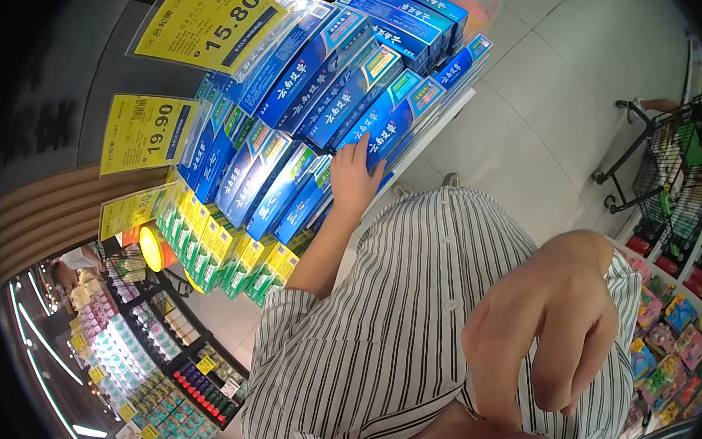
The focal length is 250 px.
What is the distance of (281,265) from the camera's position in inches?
22.25

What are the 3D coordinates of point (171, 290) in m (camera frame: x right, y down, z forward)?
(-1.946, 0.732, 2.048)

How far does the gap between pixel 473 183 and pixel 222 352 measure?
2826 millimetres

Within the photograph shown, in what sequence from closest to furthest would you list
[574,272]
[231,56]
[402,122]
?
[574,272] → [231,56] → [402,122]

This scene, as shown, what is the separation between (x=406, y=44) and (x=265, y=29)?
0.237m

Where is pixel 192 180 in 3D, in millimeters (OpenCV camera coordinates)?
(-346, -86, 451)

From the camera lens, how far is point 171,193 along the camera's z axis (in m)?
0.482

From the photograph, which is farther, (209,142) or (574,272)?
(209,142)

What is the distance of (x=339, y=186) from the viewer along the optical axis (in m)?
0.421

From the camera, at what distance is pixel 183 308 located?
215.2 centimetres

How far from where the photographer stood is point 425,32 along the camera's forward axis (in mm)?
327

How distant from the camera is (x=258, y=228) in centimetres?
48.0

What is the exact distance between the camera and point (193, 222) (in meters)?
0.486

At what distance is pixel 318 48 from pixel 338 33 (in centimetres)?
3.6

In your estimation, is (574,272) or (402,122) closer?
(574,272)

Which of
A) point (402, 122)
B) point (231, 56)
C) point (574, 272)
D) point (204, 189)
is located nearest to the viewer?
point (574, 272)

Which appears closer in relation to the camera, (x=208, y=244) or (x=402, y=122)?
(x=402, y=122)

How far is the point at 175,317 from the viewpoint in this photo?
2180 millimetres

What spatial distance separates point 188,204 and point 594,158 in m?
1.918

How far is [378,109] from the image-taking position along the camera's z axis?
0.439 metres

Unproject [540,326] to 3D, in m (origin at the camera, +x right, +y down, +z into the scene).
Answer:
(0.086, 0.049, 0.080)

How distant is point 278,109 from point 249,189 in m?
0.173

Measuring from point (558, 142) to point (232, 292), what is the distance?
5.533 feet
